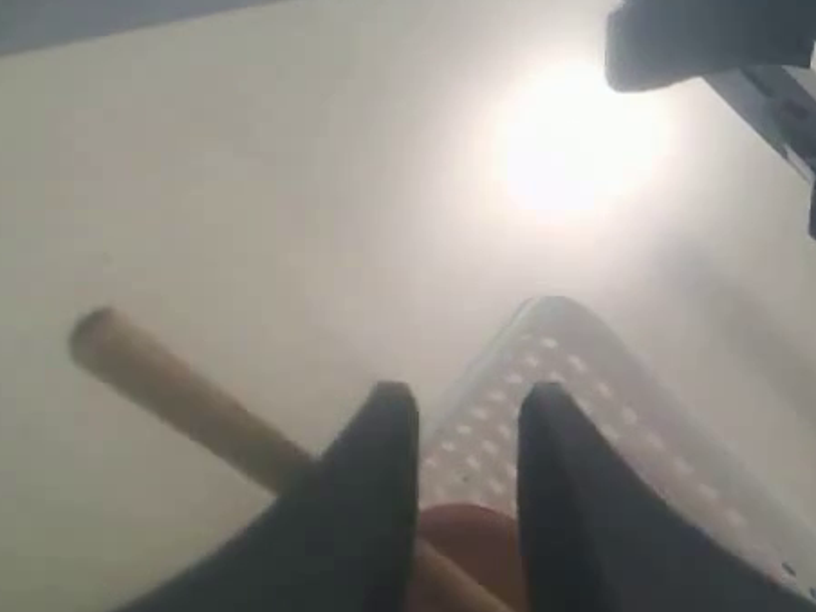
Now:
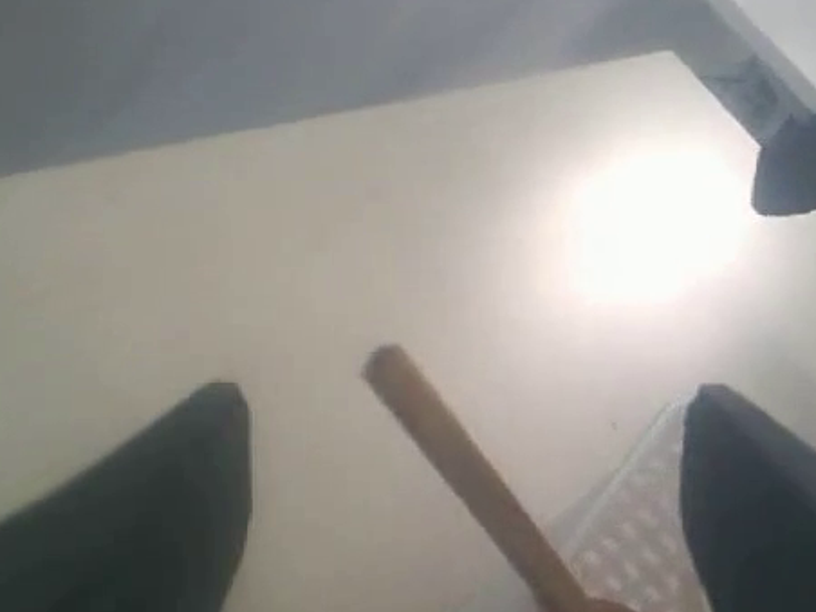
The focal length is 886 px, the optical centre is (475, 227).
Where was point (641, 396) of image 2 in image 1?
[535, 296]
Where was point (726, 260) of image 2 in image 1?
[625, 156]
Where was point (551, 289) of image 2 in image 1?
[437, 194]
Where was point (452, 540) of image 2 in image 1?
hidden
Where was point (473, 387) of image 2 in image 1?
[350, 300]
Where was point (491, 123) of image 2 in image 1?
[368, 24]
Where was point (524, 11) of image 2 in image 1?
out of view
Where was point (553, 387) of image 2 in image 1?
[439, 294]
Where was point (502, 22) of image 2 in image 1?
out of view
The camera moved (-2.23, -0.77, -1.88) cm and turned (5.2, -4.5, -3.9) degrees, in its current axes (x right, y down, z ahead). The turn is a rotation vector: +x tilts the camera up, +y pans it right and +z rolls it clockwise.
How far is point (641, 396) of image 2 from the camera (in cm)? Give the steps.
Same point in image 1: (535, 296)
Lens distortion: small
Without the rotation = (535, 296) rotated by (-5.2, 4.5, 3.9) degrees = (599, 385)
Disparity in x = 599 − 641 = -42 px
Pixels from centre = 599 − 475 = 124 px
Depth = (focal length × move right − pixels from centre × move ahead) / disparity = (886 × (-2.23) − 124 × (-1.88)) / (-42) = (-1975.78 − (-233.12)) / (-42) = -1742.66 / (-42) = 41.5 cm
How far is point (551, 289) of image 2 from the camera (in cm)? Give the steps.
Same point in image 1: (437, 194)
Lens distortion: small
Without the rotation = (437, 194) rotated by (-5.2, 4.5, 3.9) degrees = (506, 274)
Disparity in x = 506 − 551 = -45 px
Pixels from centre = 506 − 475 = 31 px
Depth = (focal length × move right − pixels from centre × move ahead) / disparity = (886 × (-2.23) − 31 × (-1.88)) / (-45) = (-1975.78 − (-58.28)) / (-45) = -1917.5 / (-45) = 42.6 cm
